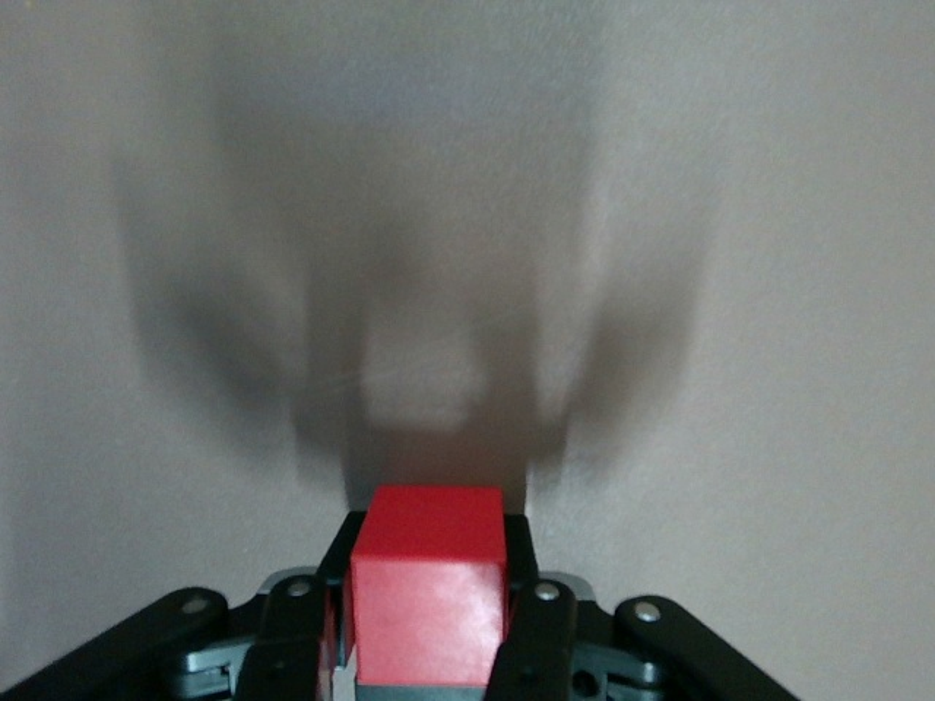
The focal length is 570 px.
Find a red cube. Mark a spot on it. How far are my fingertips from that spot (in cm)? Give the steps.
Where the fingertips would meet: pixel (436, 570), depth ≈ 16.4 cm
Red cube: pixel (430, 551), depth ≈ 12.5 cm
Ahead = object depth - fingertip depth = 12.5 - 16.4 = -3.9 cm
Right of the fingertips ≈ 0.1 cm
Down from the fingertips ≈ -1.9 cm
Total distance = sqrt(ahead^2 + right^2 + down^2) = sqrt((-3.9)^2 + 0.1^2 + (-1.9)^2) = 4.3 cm
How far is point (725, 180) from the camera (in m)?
0.12
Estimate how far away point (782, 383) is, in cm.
13.7
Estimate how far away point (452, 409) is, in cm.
14.3
